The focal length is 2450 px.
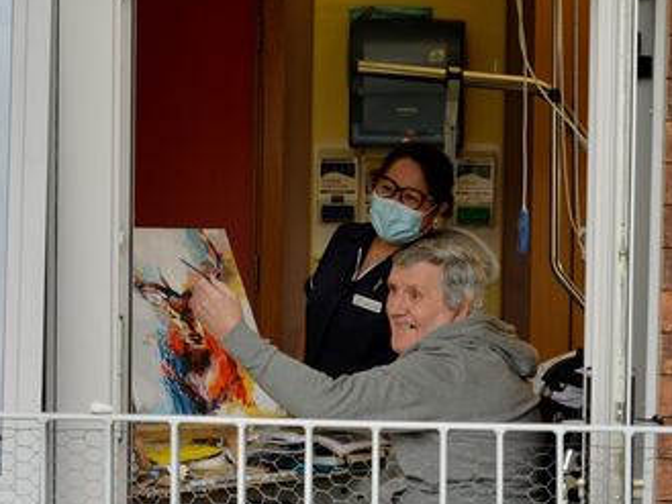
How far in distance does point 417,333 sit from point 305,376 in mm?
403

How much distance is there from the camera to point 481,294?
5.51m

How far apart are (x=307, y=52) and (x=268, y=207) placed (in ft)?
1.85

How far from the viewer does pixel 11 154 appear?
536 centimetres

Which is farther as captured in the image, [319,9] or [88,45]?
[319,9]

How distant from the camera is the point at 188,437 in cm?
574

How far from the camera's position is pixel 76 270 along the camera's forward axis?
5445mm

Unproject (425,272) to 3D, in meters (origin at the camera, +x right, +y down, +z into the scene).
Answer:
(0.20, 0.05, 5.51)

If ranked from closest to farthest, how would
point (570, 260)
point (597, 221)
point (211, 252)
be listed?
point (597, 221) → point (211, 252) → point (570, 260)

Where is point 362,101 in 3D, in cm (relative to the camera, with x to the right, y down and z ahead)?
(9, -50, 825)

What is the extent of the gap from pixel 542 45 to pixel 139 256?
2357 millimetres

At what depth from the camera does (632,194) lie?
4.96 meters

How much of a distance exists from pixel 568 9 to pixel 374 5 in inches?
36.8

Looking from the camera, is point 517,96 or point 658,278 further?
point 517,96

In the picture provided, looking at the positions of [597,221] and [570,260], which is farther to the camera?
[570,260]

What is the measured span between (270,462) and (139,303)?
0.80 meters

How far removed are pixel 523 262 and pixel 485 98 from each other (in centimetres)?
57

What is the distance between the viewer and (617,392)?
4.96 metres

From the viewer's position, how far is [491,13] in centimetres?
842

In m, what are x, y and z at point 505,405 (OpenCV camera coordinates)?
(0.37, 0.33, 5.38)

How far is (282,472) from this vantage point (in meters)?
5.17

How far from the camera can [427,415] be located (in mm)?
5325

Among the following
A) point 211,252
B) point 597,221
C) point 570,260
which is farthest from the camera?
point 570,260
